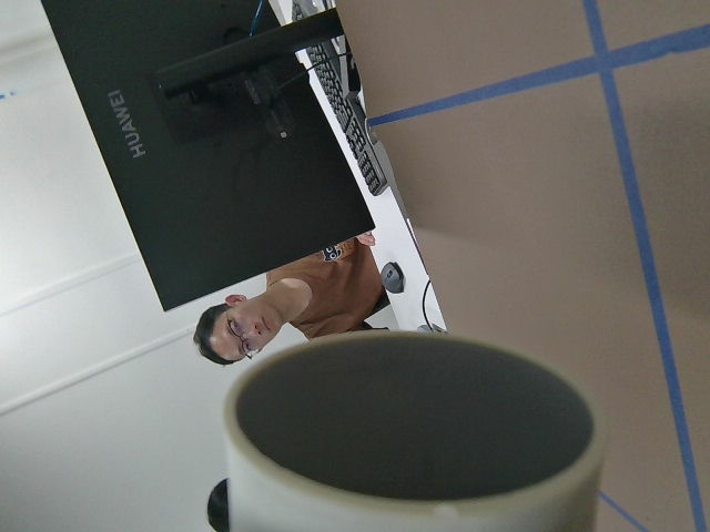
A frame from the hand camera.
Distance of the point at (311, 314) from the lens? Give it in feet. A rough figure will do. Answer in a sentence. From the viewpoint of this photo, the point at (311, 314) is 5 feet away.
How far off is the point at (501, 84) from the point at (316, 371)? Give it in feet. A rough figure will do. Answer in a sentence. A straight line from the point at (316, 371) to the point at (501, 84) would be 1 foot long.
How distant is the point at (447, 207) from the point at (362, 293)? Give it in feet. A rough figure will do. Answer in a sentence. The vector from the point at (362, 293) to the point at (447, 207) has a length of 3 feet.
